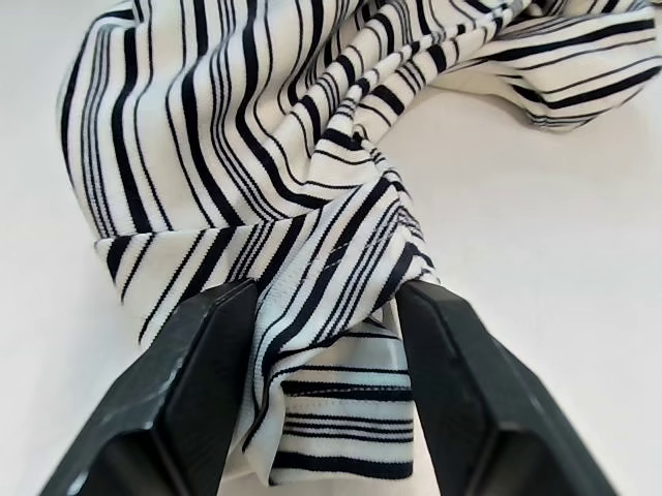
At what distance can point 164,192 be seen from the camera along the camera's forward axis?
104 mm

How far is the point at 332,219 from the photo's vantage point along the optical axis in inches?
3.97

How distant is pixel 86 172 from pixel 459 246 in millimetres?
140

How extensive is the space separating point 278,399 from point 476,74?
164 mm

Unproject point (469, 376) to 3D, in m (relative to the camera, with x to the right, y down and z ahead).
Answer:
(0.025, 0.020, 0.057)

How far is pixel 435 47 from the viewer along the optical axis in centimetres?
13.8

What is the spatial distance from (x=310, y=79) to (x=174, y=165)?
0.068 m

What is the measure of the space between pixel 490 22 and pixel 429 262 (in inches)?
4.81

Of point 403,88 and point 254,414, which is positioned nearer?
point 254,414

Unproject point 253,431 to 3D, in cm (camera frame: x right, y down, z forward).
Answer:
(-2.0, 4.4, 8.4)

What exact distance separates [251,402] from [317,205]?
2.53 inches

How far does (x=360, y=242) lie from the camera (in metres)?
0.096

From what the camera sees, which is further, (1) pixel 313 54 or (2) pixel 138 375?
(1) pixel 313 54

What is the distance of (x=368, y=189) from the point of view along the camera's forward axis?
0.105 meters

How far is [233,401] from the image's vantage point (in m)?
0.075

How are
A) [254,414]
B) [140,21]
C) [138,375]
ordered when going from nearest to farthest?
[138,375], [254,414], [140,21]

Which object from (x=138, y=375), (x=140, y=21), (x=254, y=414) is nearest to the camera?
(x=138, y=375)

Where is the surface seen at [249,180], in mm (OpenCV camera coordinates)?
(-28, -30, 110)

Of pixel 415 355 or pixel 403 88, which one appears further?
pixel 403 88

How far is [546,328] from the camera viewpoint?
0.128 m

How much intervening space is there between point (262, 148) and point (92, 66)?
2.41 inches

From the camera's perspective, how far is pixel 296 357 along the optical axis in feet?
0.280

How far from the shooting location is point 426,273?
0.093 m
